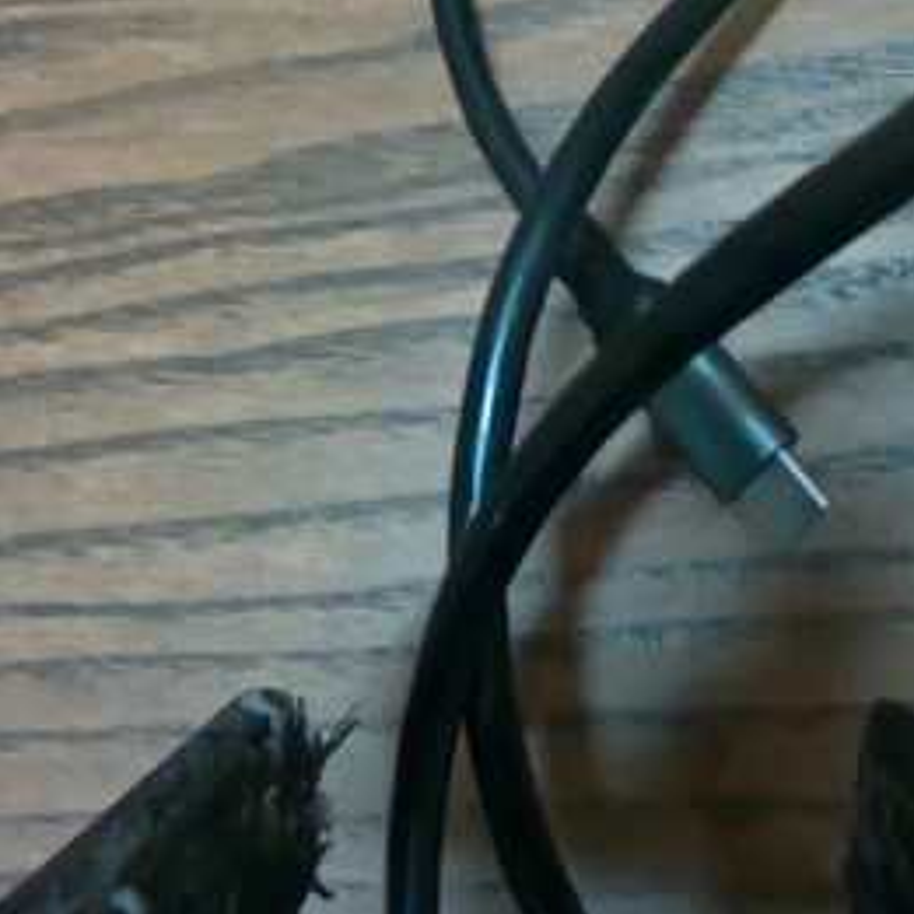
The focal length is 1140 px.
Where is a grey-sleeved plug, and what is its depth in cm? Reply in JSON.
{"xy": [726, 428], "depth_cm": 11.5}
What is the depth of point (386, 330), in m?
0.131
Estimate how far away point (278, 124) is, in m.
0.138
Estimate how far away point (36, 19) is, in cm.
14.5
